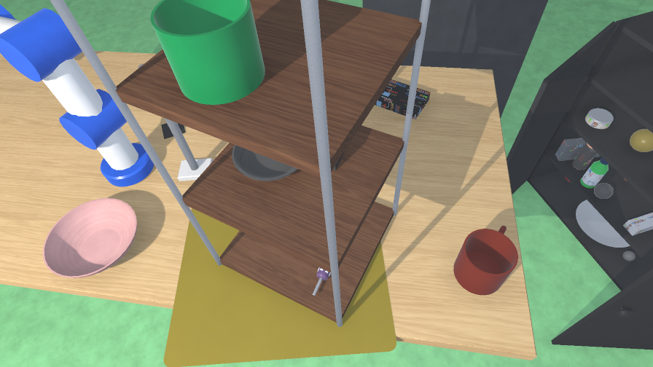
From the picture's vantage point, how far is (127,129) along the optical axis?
0.997 metres

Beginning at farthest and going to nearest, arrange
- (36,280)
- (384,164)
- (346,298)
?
(36,280) > (346,298) > (384,164)

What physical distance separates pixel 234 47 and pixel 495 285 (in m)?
0.556

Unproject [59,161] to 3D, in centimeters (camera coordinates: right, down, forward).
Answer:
(-64.5, -5.4, 94.3)

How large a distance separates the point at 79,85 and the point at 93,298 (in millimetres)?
1230

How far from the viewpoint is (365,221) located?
0.774m

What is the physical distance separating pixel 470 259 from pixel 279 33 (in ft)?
1.720

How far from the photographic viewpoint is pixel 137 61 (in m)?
1.176

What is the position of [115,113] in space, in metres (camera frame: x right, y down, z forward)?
(-0.421, -0.140, 0.780)

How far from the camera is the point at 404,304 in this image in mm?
686

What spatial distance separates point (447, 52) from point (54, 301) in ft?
6.509

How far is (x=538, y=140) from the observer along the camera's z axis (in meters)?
1.453

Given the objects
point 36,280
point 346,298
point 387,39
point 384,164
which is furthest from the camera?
point 36,280

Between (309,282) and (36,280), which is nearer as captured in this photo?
(309,282)

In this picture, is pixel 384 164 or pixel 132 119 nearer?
pixel 132 119

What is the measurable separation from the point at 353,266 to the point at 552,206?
4.587ft

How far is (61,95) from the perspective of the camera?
27.62 inches

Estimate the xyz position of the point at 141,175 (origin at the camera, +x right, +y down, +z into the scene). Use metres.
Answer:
(-0.417, -0.017, 0.878)

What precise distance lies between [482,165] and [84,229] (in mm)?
858

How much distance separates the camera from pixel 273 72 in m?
0.420

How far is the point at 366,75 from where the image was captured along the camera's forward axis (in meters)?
0.408

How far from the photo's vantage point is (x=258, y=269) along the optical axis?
2.379 feet

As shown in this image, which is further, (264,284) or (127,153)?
(127,153)
